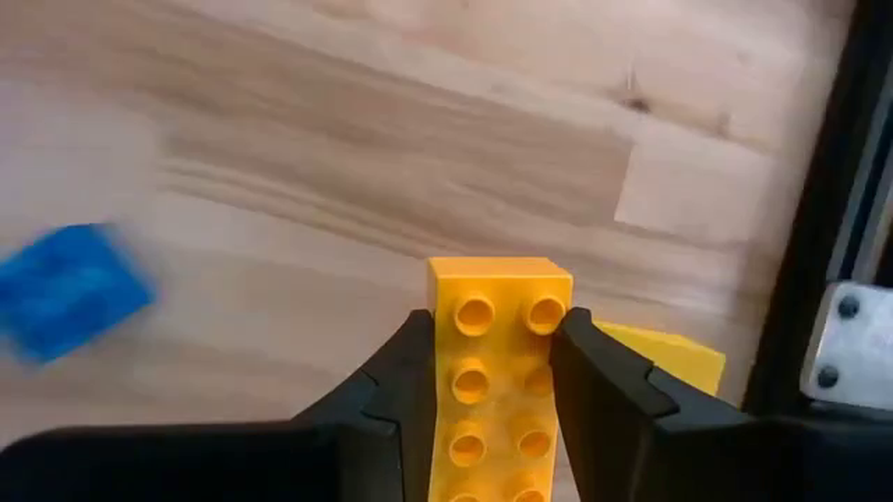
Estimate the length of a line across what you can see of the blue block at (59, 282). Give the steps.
Actual span ~ 3.5 cm
Opposite edges: (35, 240), (92, 339)
Span in the image = sqrt((92 - 35)**2 + (339 - 240)**2) = 114 px
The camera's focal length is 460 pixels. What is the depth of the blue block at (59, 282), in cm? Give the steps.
Depth = focal length * actual span / span in the image = 460 * 3.5 / 114 = 14.1 cm
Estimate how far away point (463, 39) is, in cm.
17.0
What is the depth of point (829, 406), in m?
0.19
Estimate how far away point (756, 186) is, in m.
0.20
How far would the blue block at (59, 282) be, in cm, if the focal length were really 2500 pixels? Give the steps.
Depth = focal length * actual span / span in the image = 2500 * 3.5 / 114 = 76.8 cm
